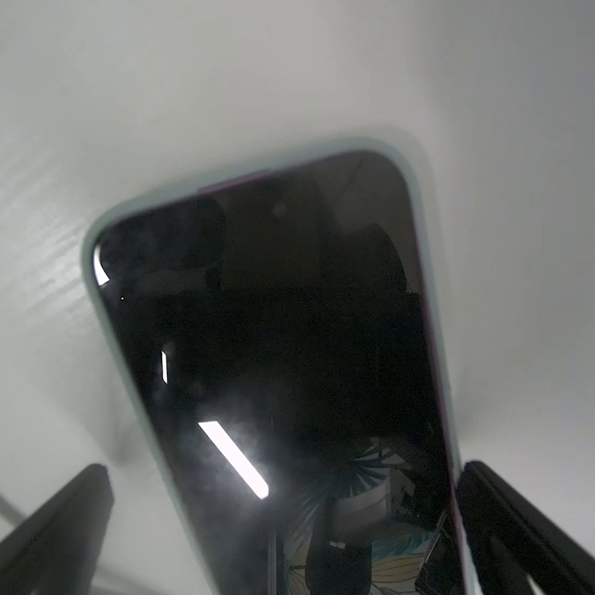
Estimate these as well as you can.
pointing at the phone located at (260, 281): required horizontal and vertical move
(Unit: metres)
0.005 m left, then 0.047 m up
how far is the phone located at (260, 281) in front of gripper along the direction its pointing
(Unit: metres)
0.014 m
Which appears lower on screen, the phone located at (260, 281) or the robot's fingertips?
the robot's fingertips
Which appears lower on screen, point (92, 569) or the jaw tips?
point (92, 569)
